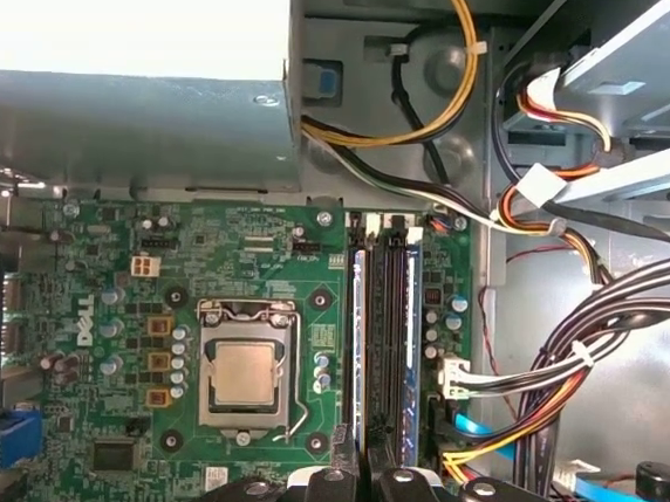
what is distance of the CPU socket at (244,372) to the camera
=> About 0.236 m.
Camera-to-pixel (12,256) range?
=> About 0.207 m.
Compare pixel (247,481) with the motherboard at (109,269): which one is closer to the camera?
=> Pixel (247,481).
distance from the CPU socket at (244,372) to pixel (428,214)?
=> About 0.127 m.
